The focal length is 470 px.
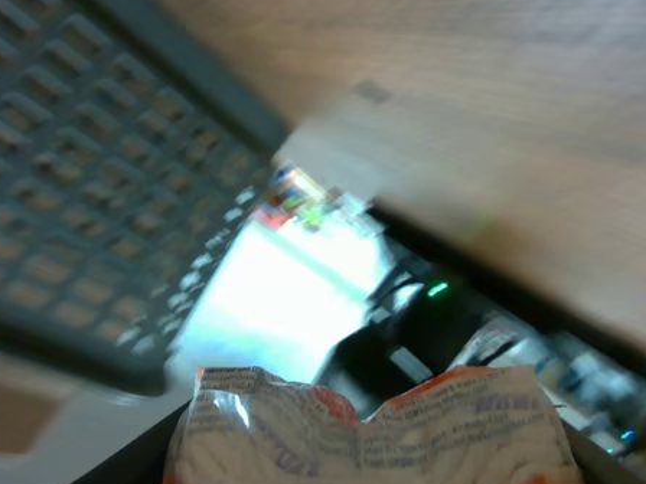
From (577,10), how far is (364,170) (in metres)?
0.264

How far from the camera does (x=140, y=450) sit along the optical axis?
0.071 metres

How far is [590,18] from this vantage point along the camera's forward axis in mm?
81

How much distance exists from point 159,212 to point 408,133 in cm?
27.3

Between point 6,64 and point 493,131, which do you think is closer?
point 493,131

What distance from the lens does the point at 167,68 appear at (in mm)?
381

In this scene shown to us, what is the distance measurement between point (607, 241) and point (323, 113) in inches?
6.99

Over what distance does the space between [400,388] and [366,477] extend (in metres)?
0.295

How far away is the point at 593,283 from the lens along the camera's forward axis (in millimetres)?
201

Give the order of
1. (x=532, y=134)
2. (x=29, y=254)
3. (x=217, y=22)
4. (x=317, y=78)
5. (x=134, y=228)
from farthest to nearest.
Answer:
1. (x=134, y=228)
2. (x=29, y=254)
3. (x=217, y=22)
4. (x=317, y=78)
5. (x=532, y=134)

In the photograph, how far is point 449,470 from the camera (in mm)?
64

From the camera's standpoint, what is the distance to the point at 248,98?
41.8 cm

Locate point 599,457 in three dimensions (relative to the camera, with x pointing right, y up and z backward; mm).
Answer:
(40, -31, -64)

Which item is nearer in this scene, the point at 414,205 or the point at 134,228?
the point at 414,205

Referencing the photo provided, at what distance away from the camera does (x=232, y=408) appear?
0.240ft

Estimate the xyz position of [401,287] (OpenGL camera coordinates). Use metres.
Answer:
(0.070, -0.040, -0.409)

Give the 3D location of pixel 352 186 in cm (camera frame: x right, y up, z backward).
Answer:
(2.9, 5.2, -43.6)

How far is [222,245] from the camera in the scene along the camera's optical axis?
17.78 inches

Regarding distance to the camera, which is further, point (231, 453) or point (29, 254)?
point (29, 254)

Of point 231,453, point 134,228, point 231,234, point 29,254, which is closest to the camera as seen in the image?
point 231,453

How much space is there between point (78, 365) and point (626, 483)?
43.0cm

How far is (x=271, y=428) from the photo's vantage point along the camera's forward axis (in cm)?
7.0

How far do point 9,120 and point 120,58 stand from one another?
0.282 ft
